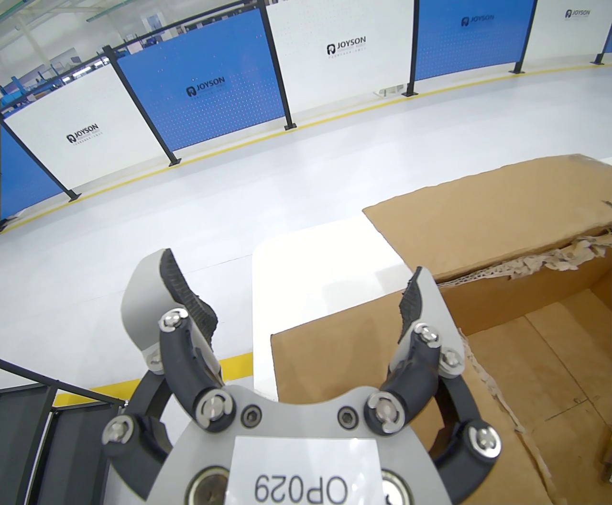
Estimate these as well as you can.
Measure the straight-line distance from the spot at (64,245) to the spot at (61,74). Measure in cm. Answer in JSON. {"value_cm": 156}
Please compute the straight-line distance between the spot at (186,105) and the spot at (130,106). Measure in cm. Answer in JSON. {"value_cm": 53}
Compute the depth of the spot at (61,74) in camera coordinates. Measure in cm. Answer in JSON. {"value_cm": 182}
